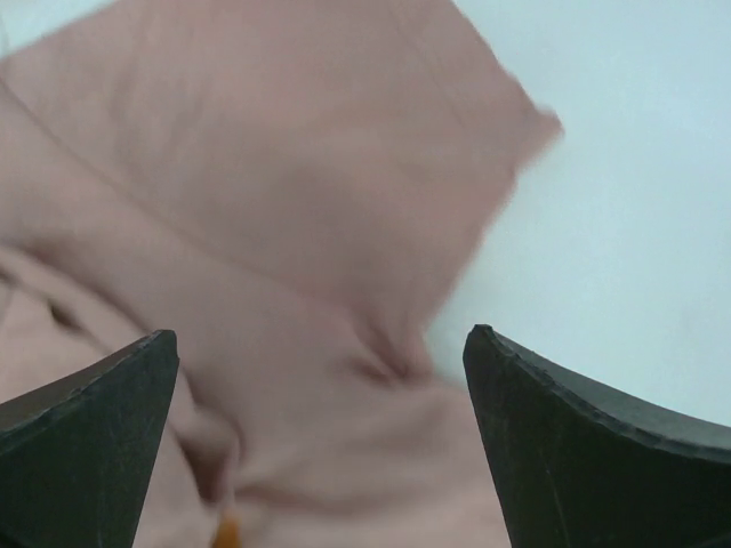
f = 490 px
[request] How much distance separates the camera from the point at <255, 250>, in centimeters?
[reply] Around 21.1 centimeters.
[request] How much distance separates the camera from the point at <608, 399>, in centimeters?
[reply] Around 9.2 centimeters.
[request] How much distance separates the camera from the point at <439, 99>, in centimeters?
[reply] Around 22.8 centimeters.
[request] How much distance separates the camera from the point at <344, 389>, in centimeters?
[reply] Around 21.3 centimeters.
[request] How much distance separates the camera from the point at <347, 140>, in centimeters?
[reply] Around 22.0 centimeters.
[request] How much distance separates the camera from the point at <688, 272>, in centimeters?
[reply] Around 24.1 centimeters.
